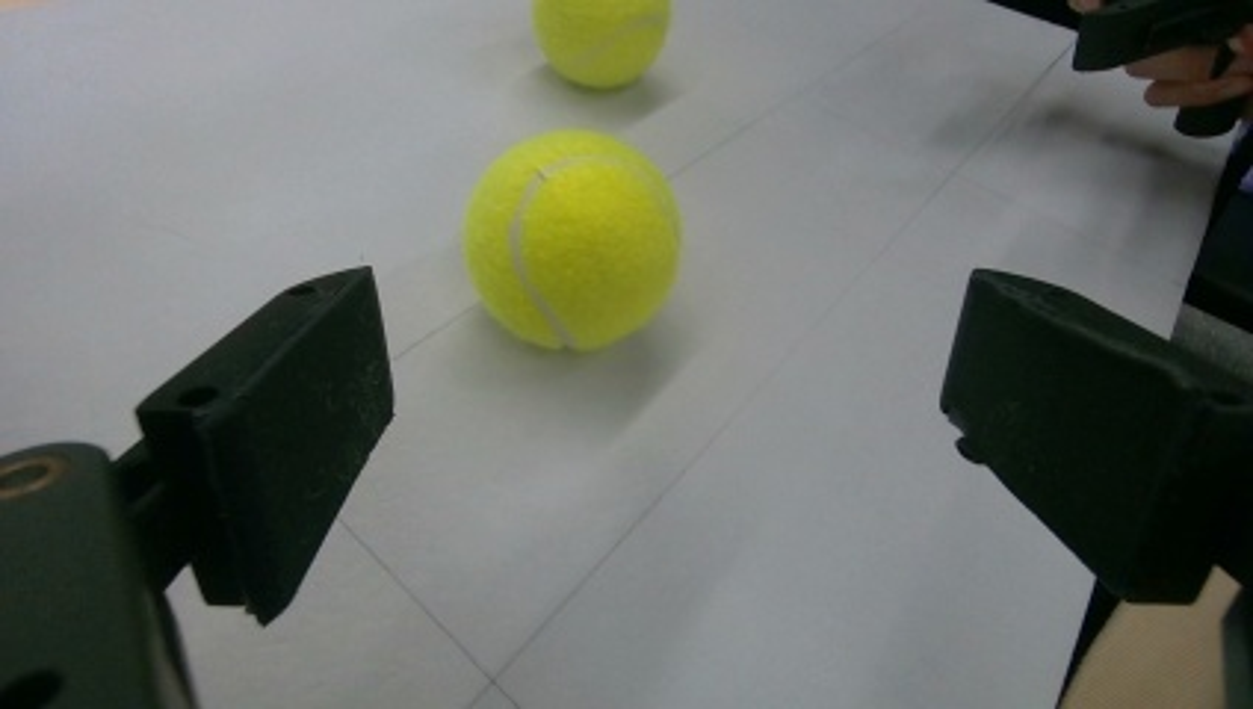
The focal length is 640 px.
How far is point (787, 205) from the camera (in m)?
0.284
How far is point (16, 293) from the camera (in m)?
0.199
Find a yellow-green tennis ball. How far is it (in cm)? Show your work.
Location: (601, 36)
Edge pixels: (539, 44), (663, 44)
Apparent size = 663 - 539 = 124 px
True size ≈ 5.9 cm
Depth = focal length · true size / apparent size = 640 · 5.9 / 124 = 30.5 cm
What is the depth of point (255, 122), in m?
0.274
